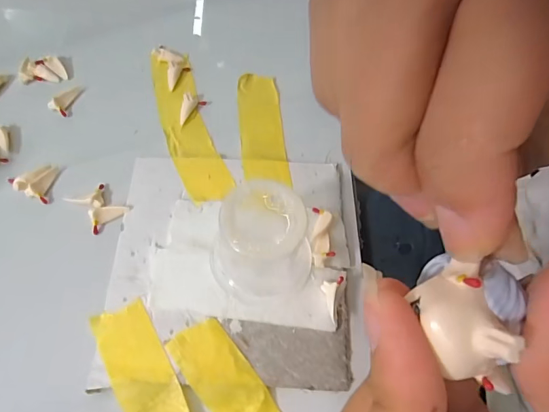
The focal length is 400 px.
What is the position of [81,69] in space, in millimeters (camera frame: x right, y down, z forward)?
(-98, -69, 204)

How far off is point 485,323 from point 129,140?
16.2cm

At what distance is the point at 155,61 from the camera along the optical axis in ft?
0.67

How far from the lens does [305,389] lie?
0.455ft

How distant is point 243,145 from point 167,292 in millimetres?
74

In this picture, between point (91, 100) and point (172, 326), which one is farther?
point (91, 100)

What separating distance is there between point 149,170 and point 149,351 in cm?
7.7

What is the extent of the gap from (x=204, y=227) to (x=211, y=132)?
0.05 m

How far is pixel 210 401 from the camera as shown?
13.4 centimetres

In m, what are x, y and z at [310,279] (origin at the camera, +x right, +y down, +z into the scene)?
(0.013, 0.028, 0.152)

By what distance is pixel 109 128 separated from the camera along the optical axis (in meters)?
0.19

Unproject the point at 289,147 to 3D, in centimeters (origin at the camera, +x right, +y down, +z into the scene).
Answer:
(0.7, -2.7, 18.5)

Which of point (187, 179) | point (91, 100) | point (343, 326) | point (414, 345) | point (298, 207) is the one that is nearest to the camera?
point (414, 345)

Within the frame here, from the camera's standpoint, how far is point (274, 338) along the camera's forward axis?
14.5cm

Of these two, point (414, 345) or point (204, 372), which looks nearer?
point (414, 345)

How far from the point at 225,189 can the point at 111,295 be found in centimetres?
6.1

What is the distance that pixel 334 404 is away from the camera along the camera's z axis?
13.8 centimetres

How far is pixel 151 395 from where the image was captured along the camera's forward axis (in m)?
0.14

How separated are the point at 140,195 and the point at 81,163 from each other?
3.4cm

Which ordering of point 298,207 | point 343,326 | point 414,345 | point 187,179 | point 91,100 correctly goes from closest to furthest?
point 414,345 → point 298,207 → point 343,326 → point 187,179 → point 91,100

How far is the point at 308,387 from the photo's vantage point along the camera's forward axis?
0.455 ft

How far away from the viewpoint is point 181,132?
0.615 ft
